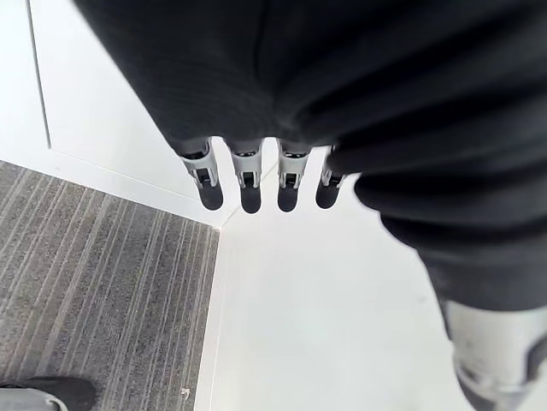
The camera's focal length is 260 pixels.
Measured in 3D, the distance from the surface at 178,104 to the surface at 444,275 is 8.2 centimeters.
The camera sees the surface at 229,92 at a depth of 6.0 centimeters.
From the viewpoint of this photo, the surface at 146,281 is 55.8 centimeters away.
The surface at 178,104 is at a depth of 6.7 centimeters.
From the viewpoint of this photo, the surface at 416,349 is 20.9 centimeters away.
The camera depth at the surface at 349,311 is 28.1 centimeters.
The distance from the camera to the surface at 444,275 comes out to 6.7 centimeters.
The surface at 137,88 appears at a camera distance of 6.4 centimeters.
